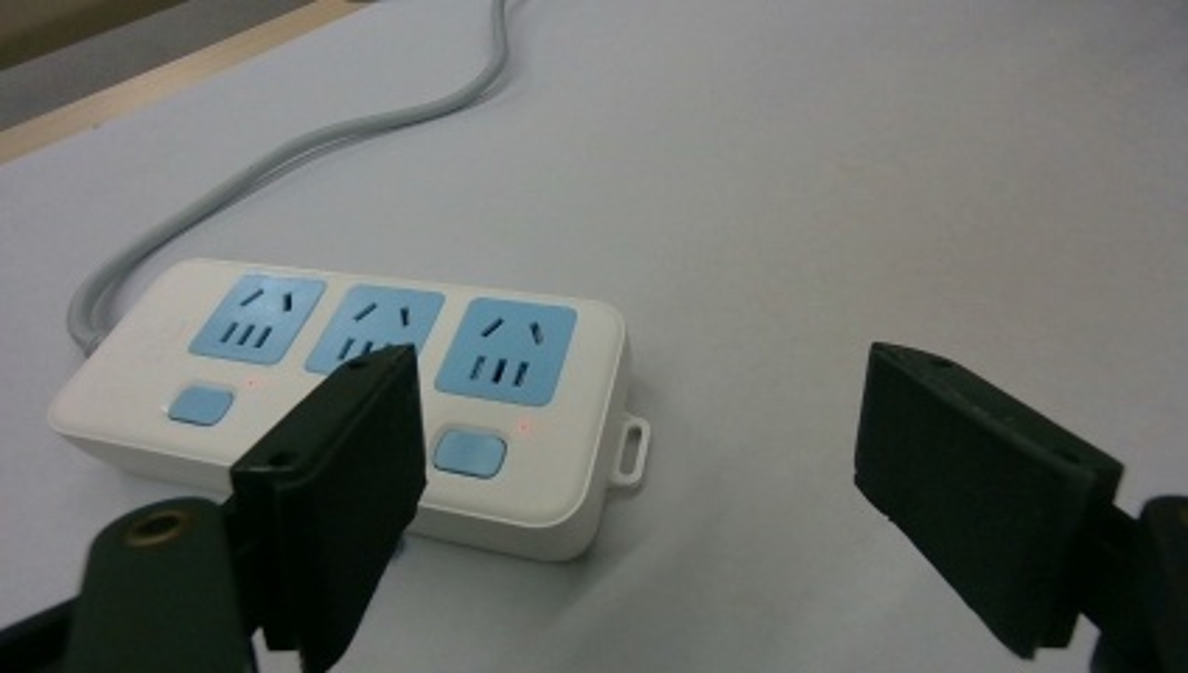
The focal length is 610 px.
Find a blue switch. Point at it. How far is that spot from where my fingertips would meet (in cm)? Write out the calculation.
Where the fingertips would meet: at (645, 377), depth ≈ 11.4 cm
Blue switch: at (472, 452), depth ≈ 15.7 cm
Forward = object depth - fingertip depth = 15.7 - 11.4 = 4.3 cm
Right of the fingertips ≈ -4.1 cm
Down from the fingertips ≈ 2.2 cm
Straight-line distance = √(forward² + right² + down²) = √(4.3² + (-4.1)² + 2.2²) = 6.3 cm
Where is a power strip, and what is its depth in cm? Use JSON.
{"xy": [236, 332], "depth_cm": 19.0}
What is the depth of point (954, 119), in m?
0.272
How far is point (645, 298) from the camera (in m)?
0.223
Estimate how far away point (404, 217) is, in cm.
26.4
